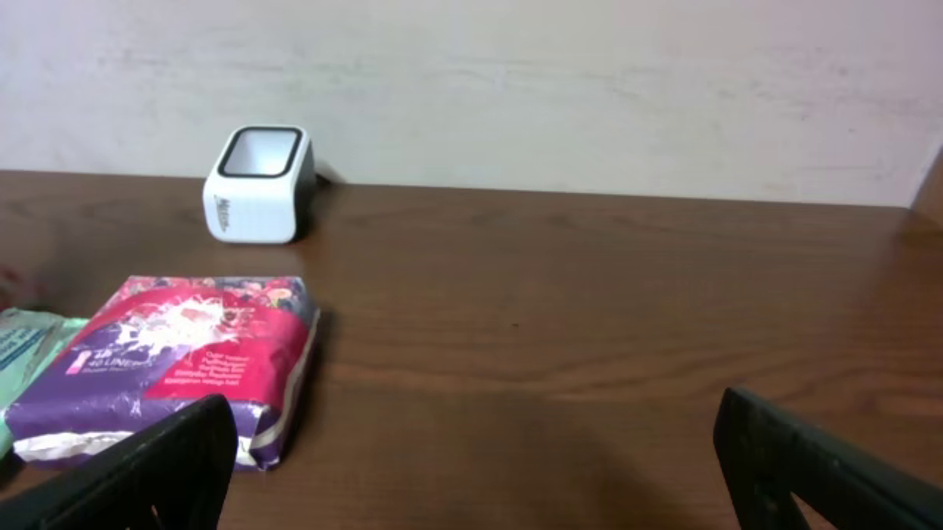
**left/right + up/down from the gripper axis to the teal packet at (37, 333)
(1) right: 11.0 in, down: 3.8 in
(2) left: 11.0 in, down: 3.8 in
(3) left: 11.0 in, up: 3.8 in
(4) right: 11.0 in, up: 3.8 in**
2

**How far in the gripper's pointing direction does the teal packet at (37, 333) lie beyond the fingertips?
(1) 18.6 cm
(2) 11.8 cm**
1

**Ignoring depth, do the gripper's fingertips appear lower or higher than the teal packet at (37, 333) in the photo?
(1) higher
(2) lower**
2

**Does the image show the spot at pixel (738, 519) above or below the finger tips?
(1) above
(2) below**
2

